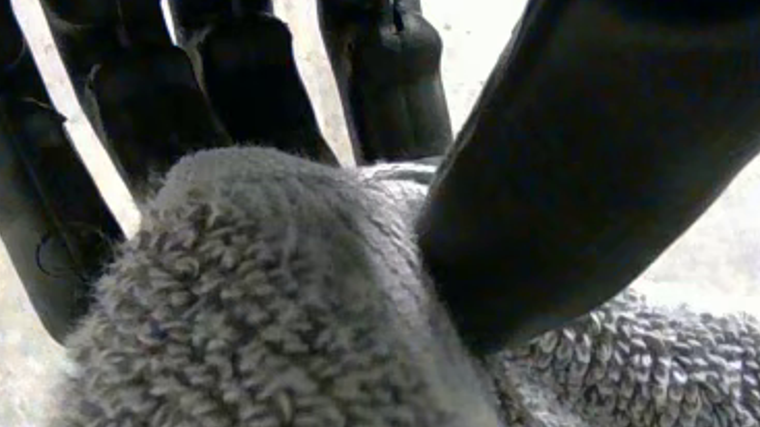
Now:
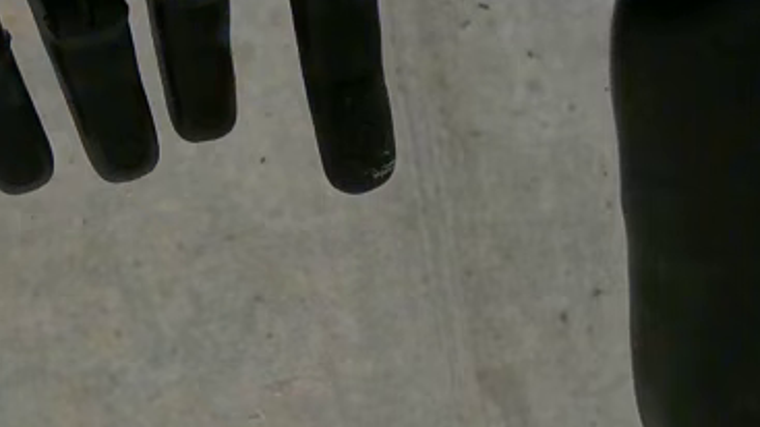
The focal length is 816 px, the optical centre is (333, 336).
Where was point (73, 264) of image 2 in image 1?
out of view
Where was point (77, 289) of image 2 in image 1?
out of view
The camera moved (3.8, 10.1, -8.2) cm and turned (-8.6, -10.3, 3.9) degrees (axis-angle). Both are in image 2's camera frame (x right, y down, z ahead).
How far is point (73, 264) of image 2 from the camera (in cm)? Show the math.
Match in image 1: out of view, so can't triangulate
Depth: about 59.9 cm
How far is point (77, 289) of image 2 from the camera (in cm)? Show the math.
Match in image 1: out of view, so can't triangulate
Depth: about 59.9 cm
